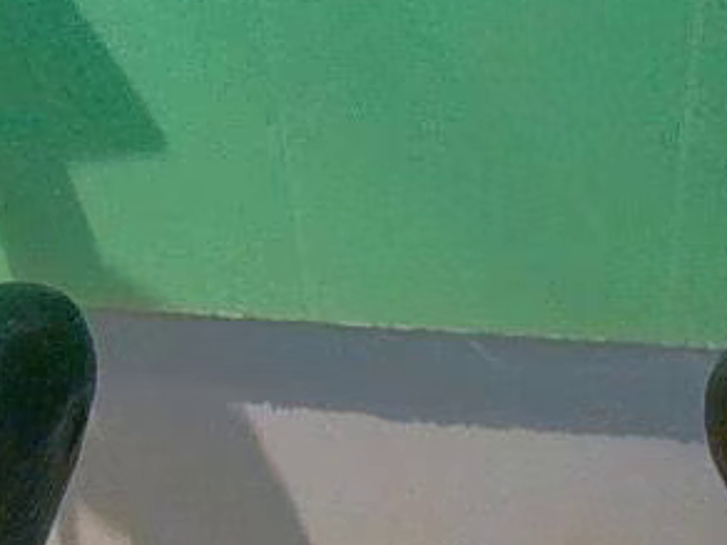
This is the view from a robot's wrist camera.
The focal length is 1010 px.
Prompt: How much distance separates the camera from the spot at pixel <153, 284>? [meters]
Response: Roughly 0.369 meters from the viewpoint.

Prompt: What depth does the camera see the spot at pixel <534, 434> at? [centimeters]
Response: Around 38.9 centimeters.

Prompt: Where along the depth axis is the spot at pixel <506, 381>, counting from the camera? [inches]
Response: 14.7 inches.

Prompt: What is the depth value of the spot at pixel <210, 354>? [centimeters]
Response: About 40.2 centimeters.

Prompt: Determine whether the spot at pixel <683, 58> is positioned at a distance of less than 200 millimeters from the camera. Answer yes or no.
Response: no

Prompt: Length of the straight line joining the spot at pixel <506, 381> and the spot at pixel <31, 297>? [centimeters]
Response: approx 29.6 centimeters

